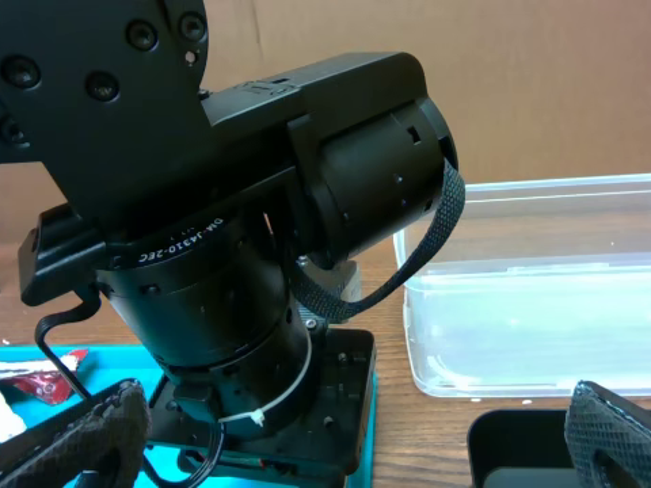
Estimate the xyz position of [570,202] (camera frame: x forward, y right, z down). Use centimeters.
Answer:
(41.2, 23.9, -4.0)

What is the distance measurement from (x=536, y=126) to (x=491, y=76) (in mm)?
89

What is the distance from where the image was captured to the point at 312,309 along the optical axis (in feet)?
0.605

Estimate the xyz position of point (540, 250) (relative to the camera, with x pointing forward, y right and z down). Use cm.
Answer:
(45.7, 23.1, 0.7)

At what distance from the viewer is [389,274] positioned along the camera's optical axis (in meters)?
0.502

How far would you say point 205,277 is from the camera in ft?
0.440

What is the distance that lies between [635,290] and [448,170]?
355 mm

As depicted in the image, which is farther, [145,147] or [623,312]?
[623,312]

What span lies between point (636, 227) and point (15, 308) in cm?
70.5

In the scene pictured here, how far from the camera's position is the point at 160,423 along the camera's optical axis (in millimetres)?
202

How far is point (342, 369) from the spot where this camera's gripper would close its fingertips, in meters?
0.113

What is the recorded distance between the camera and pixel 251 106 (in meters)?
0.129

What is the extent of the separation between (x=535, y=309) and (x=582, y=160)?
0.896 feet

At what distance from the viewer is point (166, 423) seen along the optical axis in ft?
0.659

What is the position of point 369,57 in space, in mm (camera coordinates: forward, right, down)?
(154, 16, -66)

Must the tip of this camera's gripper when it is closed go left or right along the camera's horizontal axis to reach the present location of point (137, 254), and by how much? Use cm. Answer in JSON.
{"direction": "left", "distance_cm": 5.9}

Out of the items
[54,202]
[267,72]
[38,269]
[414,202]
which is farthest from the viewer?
[54,202]

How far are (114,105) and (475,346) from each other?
1.122 ft

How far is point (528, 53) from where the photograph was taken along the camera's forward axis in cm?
50.6

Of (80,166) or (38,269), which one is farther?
(38,269)

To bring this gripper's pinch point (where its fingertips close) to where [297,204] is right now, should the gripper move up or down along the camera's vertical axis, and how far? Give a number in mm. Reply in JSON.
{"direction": "up", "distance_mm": 48}

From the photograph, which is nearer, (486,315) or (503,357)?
(503,357)

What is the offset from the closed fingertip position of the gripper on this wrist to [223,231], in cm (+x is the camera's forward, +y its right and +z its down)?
(3.6, -3.6, -3.8)

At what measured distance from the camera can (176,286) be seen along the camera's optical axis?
0.132 metres

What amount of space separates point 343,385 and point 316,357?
1.8 cm

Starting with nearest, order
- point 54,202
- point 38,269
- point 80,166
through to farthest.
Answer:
point 80,166 → point 38,269 → point 54,202

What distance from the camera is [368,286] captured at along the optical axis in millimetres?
485
